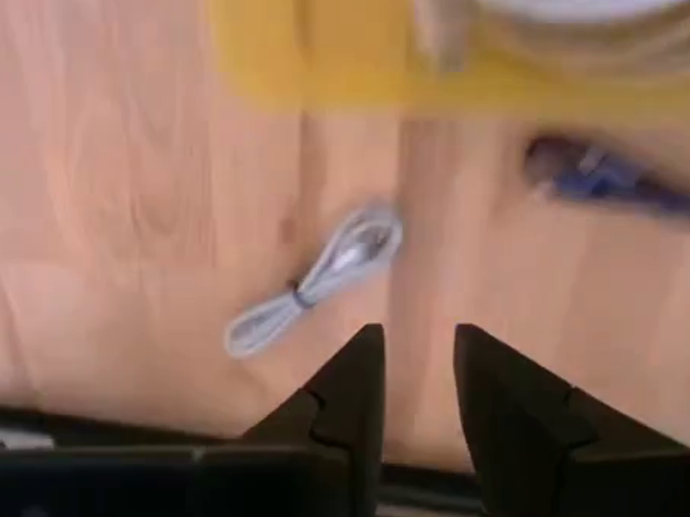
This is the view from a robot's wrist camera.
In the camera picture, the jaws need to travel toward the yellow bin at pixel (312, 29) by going up.
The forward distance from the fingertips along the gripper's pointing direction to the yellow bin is 5.4 in.
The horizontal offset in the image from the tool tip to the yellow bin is 1.4 in to the left.
